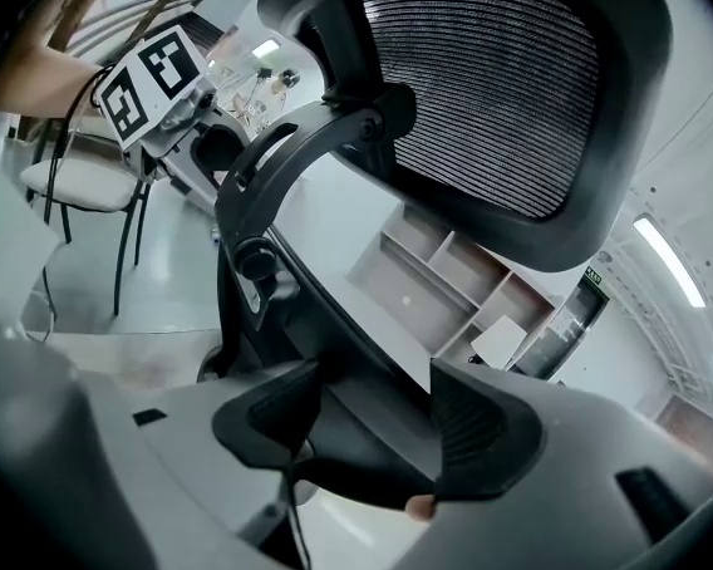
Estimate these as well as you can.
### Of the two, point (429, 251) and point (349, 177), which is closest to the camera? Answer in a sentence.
Depth-wise, of point (429, 251) and point (349, 177), the nearer is point (429, 251).

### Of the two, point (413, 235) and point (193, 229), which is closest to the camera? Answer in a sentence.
Depth-wise, of point (413, 235) and point (193, 229), the nearer is point (413, 235).

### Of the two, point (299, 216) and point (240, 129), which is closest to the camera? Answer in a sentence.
Depth-wise, of point (299, 216) and point (240, 129), the nearer is point (240, 129).

